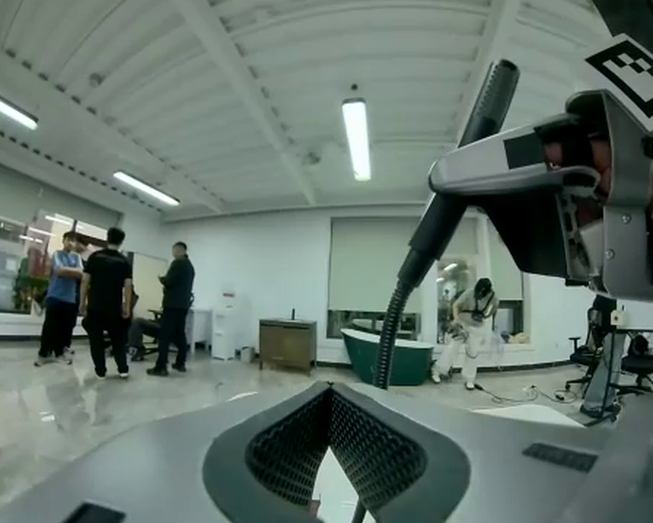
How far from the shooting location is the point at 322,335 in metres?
3.35

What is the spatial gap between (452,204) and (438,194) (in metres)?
0.01

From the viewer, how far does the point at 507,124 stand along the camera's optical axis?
66.68 inches

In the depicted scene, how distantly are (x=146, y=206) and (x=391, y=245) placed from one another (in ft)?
15.92

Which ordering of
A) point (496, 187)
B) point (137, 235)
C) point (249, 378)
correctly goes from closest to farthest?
point (496, 187) → point (249, 378) → point (137, 235)

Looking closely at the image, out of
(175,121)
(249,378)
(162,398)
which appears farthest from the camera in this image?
(249,378)

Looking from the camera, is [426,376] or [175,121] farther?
[426,376]

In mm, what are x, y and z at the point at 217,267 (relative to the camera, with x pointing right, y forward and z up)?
(-2013, 3830, -92)

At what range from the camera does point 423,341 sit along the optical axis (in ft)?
9.98

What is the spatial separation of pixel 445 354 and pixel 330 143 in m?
3.01

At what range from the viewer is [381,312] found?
3.34 meters

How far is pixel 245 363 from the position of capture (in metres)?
3.04

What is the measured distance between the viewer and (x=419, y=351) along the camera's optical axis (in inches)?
94.66

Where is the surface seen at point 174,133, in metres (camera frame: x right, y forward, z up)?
(-1.747, 2.063, 1.512)

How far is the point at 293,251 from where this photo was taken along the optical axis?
3692 millimetres

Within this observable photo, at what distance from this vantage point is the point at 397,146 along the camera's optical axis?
7.752 ft

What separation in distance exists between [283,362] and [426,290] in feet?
7.75

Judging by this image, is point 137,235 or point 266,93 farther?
point 137,235

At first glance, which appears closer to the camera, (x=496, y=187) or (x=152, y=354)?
(x=496, y=187)

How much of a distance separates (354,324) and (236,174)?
2921 mm

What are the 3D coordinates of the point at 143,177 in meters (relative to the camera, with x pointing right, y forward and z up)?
(-2.869, 2.780, 1.379)

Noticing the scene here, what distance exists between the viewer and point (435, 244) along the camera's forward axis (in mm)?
167

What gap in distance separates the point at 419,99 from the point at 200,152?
2.56 meters
